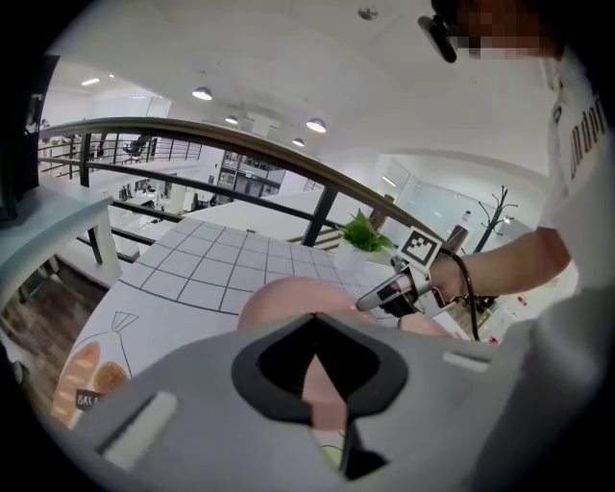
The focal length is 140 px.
(1) What depth does the camera see the spot at <343, 179> at?
A: 1.448m
B: 0.927m
C: 0.594m
Solution: C
(2) At what distance from the camera does the spot at <377, 169> appear?
A: 3.045m
B: 0.461m
C: 1.622m
D: 0.864m
Solution: A
(3) From the camera, how far is the spot at <279, 217>?
A: 2.167m
B: 1.287m
Solution: A
(4) Compare the spot at <258, 147> with the spot at <230, 303>: which one is closer to the camera?
A: the spot at <230, 303>
B: the spot at <258, 147>
Solution: A
(5) Distance between the spot at <377, 169> and the spot at <230, 303> please
A: 5.645m
B: 3.825m
Solution: B
(6) Depth ordering question: the spot at <309, 166> in front of the spot at <353, 130> relative to the camera?
A: Yes
B: No
Solution: A
(7) How far are the spot at <343, 179> and the spot at <309, 166> from each other?
A: 0.161m
B: 0.272m
Solution: A
